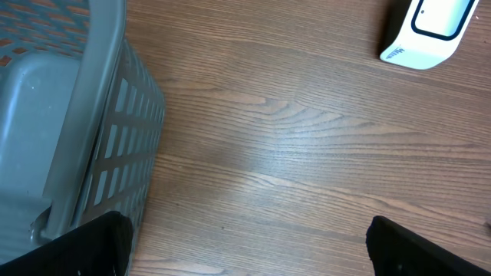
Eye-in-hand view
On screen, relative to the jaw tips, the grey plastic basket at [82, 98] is higher.
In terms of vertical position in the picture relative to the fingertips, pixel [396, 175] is further up.
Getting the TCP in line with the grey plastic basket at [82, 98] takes 7.6 centimetres left and 3.8 centimetres up.
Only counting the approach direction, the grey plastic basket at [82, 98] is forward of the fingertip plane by 4.1 centimetres.
